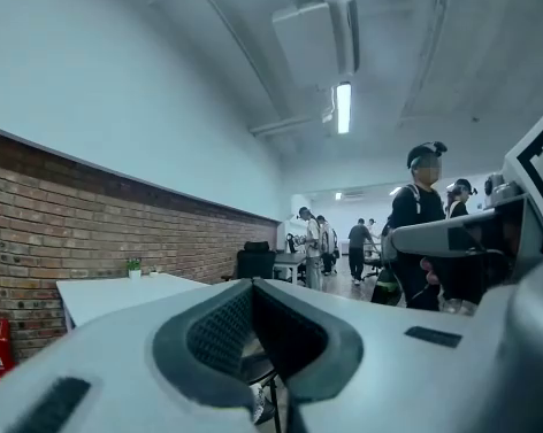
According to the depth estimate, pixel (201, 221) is 6 ft from the camera.
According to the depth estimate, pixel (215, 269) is 6 ft from the camera.
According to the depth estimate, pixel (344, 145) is 12 ft from the camera.
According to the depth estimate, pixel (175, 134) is 4 ft from the camera.
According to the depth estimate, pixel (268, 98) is 7 ft from the camera.
